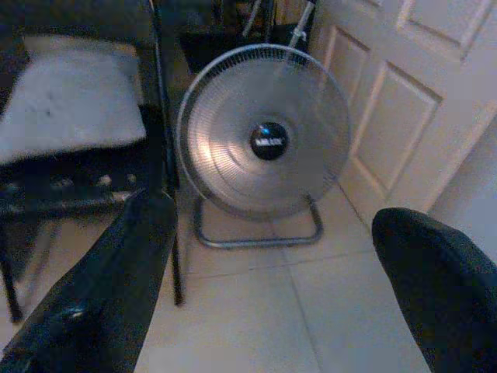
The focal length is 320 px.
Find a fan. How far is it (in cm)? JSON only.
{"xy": [262, 131], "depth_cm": 74.5}
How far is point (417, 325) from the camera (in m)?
0.084
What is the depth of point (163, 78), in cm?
68.7
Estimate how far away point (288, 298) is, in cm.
82.9
